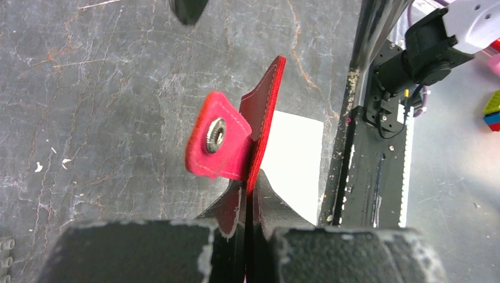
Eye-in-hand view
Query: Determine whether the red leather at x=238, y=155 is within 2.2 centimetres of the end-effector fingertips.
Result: No
